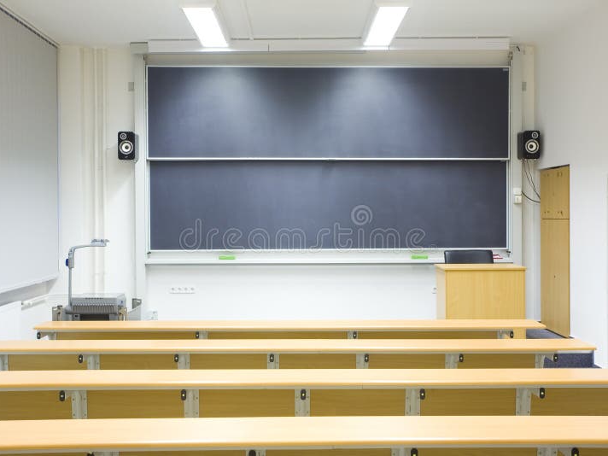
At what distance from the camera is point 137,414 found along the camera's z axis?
224 cm

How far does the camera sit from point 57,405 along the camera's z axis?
7.18 ft

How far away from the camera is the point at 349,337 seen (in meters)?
3.25

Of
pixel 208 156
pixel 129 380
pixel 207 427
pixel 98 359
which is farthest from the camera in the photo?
pixel 208 156

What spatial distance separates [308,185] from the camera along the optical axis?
18.9 ft

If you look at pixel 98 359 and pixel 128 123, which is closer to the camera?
pixel 98 359

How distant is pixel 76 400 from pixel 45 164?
156 inches

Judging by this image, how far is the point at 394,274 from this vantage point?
5831 mm

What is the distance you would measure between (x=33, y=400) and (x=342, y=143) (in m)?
4.26

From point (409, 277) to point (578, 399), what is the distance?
3604mm

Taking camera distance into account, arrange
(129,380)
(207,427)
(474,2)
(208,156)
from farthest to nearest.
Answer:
(208,156)
(474,2)
(129,380)
(207,427)

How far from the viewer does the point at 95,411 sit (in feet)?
7.27

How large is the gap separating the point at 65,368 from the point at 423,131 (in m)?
4.42

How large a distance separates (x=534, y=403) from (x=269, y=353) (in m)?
1.30

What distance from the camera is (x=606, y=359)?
4.55 meters

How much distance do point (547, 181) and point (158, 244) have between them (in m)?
4.52

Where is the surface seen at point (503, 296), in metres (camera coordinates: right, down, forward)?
(1.72, 0.59, 4.31)

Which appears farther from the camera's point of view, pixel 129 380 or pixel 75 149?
pixel 75 149

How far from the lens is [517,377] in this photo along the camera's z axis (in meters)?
2.08

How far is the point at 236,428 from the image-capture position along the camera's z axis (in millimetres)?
1617

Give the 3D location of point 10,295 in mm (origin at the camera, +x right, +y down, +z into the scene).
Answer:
(-2879, 666, 4958)

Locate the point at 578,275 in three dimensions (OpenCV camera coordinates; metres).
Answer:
(2.79, 0.48, 5.09)
